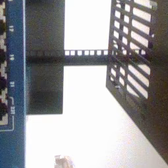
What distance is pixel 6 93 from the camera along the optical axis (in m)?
0.203

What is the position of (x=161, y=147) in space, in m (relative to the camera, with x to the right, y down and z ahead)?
(0.082, 0.068, 0.423)

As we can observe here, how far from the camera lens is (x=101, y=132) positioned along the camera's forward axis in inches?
151.94

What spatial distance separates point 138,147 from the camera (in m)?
4.022

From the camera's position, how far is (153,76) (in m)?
0.450

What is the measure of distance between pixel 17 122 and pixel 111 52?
44.1 centimetres

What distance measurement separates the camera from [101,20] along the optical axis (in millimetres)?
2253

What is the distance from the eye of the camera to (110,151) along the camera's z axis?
3978 mm

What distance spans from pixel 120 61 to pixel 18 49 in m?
0.397

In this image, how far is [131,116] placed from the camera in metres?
0.528

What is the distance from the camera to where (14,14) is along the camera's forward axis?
191 millimetres

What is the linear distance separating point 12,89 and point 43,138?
3.645 m

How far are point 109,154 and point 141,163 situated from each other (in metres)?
0.389

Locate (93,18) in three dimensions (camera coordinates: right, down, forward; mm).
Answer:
(50, -357, 2237)

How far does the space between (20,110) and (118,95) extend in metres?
0.396

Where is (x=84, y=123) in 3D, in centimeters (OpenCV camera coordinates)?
(0.7, 37.5, 379.0)

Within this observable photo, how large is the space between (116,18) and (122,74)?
0.092 m

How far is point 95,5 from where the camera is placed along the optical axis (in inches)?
86.98
